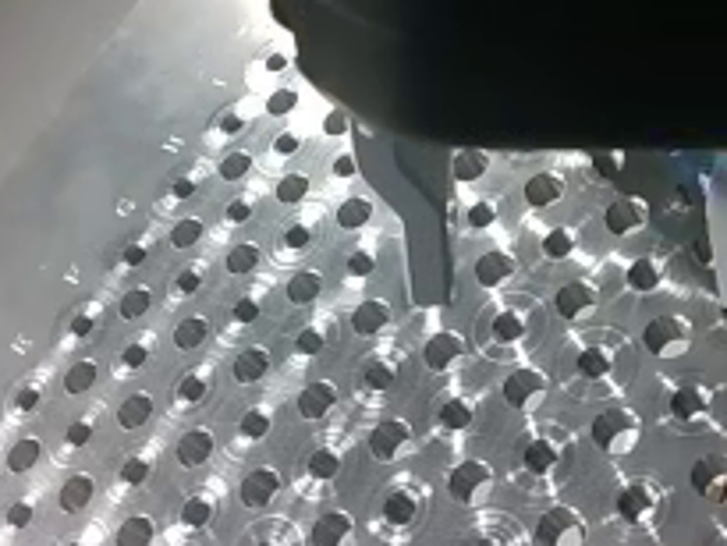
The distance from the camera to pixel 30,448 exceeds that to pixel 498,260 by 0.037 meters.
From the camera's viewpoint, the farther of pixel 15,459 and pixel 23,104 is pixel 23,104.
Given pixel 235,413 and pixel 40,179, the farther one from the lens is pixel 40,179.
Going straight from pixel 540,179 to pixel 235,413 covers 0.080 meters.
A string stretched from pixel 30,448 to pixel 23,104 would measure 1.395 meters.
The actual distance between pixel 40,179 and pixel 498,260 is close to 0.139 meters.
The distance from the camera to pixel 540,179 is 0.222 meters.
